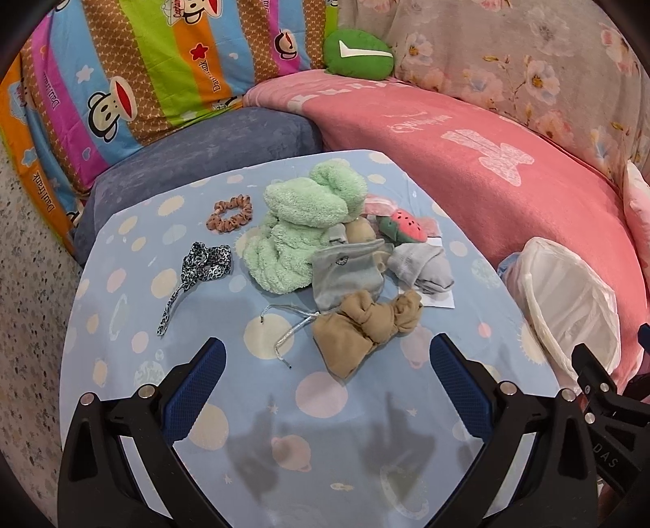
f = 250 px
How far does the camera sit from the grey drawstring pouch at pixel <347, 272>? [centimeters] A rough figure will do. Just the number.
24

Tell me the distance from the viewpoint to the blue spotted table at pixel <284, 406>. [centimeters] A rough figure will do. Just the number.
20

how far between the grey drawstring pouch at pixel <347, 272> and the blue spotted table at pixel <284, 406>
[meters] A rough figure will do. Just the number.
0.14

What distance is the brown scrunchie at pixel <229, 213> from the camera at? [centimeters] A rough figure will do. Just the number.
38

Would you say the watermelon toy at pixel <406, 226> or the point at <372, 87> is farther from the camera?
point at <372, 87>

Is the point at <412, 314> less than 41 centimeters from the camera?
Yes.

